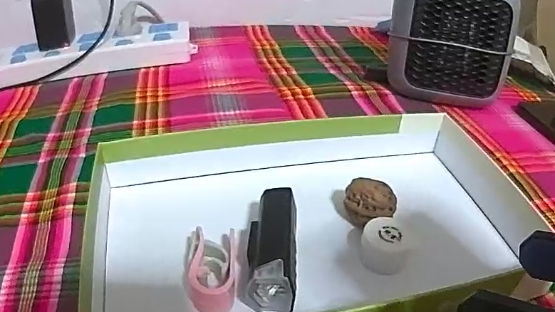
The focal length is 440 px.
Say someone nudges the white cap @ <386, 244> straight toward the middle of the picture. Would it slide left or right? -> left
If the white cap @ <386, 244> were pushed to the left in the image, would it end up nearer the photo's centre? -> yes
If the image centre were the origin and the x-axis pointed right, would the walnut @ <370, 199>'s x value be negative or positive? -> positive
Turn the picture a quarter turn clockwise: would the walnut @ <370, 199> be below or above the pink clip @ <212, 271>? -> below
